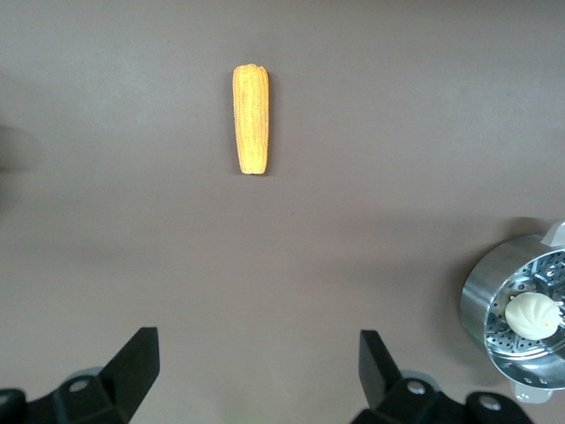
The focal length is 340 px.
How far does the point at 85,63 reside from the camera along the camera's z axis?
1.666 feet

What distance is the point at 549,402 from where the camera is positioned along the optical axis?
640 mm

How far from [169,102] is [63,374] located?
532 millimetres

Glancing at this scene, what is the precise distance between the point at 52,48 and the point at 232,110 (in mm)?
281

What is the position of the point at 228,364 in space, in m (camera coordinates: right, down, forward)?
(-0.103, 0.275, 0.621)

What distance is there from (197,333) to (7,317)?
336mm

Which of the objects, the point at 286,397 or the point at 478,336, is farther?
the point at 286,397

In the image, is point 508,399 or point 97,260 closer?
point 508,399

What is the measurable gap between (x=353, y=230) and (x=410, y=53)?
0.935 feet

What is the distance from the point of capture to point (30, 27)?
49.7cm

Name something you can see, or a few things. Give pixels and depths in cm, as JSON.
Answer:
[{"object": "white bun", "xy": [532, 315], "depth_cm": 55.2}]

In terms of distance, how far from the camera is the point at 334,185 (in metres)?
0.551

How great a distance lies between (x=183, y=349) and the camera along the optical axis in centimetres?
61.4

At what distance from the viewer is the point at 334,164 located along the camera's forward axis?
0.543 metres

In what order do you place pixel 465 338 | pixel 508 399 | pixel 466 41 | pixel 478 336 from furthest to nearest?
pixel 465 338
pixel 478 336
pixel 466 41
pixel 508 399

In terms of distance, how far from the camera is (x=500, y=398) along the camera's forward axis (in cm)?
10.0

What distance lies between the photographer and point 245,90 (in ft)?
1.554

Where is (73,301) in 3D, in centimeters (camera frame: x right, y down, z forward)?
(-36.9, 15.4, 59.3)
